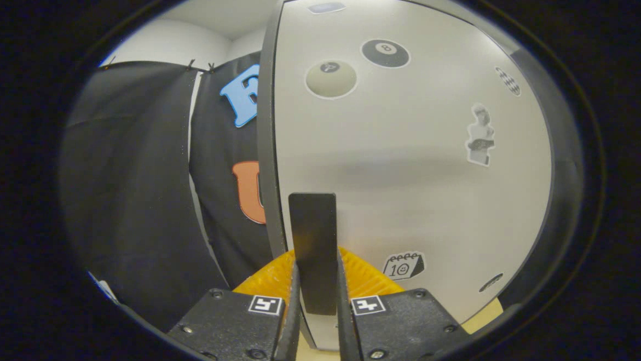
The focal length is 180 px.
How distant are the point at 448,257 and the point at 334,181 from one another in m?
0.15

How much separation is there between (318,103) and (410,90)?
8.6 cm

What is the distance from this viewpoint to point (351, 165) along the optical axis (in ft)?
0.46

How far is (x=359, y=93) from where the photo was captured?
0.13 m

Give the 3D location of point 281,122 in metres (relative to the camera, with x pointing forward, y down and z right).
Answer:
(0.153, -0.061, -0.036)

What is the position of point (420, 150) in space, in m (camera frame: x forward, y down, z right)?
(0.125, -0.028, 0.081)

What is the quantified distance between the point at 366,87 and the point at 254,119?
0.65 m

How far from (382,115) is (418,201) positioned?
0.09 metres

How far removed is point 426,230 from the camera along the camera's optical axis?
128 millimetres

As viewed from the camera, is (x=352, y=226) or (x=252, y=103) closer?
(x=352, y=226)

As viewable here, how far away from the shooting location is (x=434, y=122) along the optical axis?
118 mm

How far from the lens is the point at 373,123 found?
0.13 m

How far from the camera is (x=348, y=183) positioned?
143 millimetres

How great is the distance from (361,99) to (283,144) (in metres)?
0.08

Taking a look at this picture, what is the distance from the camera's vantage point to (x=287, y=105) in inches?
5.92

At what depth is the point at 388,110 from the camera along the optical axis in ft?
0.42

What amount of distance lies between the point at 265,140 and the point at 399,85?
138mm

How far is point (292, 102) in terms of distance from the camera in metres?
0.15

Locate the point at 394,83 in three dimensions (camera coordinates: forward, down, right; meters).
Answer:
(0.123, -0.098, 0.066)
